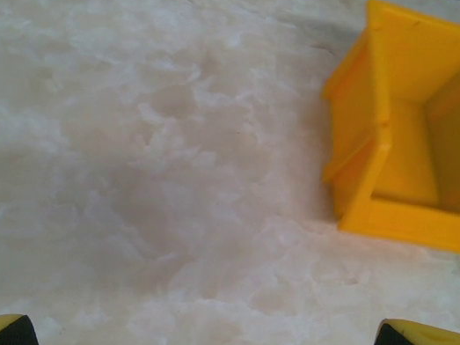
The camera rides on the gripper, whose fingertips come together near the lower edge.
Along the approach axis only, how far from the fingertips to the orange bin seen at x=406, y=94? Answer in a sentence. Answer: In the pointing direction, the distance still to close between the jaws and the orange bin seen at x=406, y=94 is 28.4 cm.
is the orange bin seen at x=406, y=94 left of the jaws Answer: Nope.
